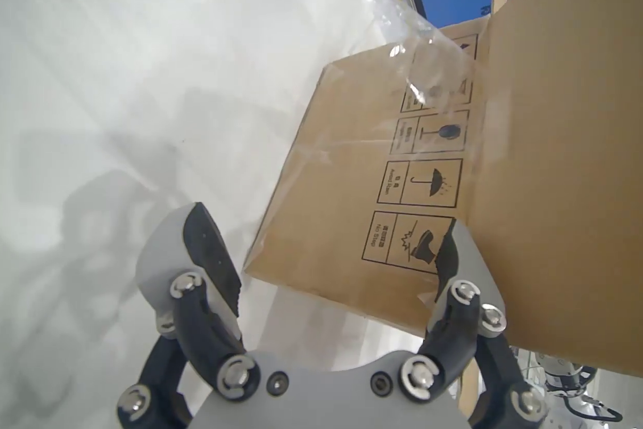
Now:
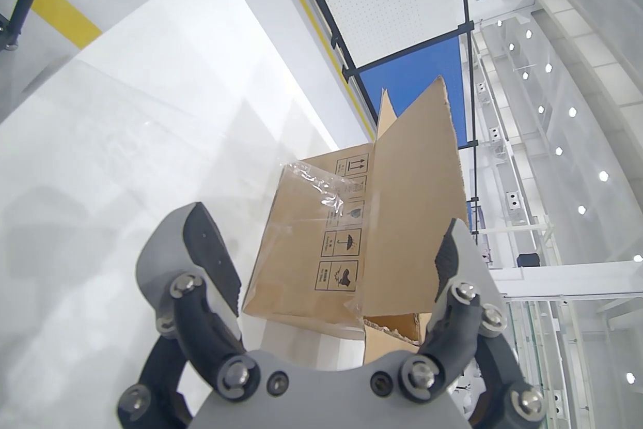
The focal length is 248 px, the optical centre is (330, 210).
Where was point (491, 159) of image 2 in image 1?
hidden
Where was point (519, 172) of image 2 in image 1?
hidden
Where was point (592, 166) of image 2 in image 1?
out of view
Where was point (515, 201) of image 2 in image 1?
hidden
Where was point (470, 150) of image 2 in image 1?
hidden
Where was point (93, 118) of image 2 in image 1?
out of view
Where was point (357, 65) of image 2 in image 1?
out of view
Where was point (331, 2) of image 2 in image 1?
out of view
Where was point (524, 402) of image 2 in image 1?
on the gripper
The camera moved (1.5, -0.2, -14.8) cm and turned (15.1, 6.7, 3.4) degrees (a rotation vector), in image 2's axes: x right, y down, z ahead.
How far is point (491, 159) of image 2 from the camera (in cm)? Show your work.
Same point in image 1: hidden, so can't triangulate
Depth ≈ 575.6 cm
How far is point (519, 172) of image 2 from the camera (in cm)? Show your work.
Same point in image 1: hidden, so can't triangulate
Depth ≈ 558.7 cm
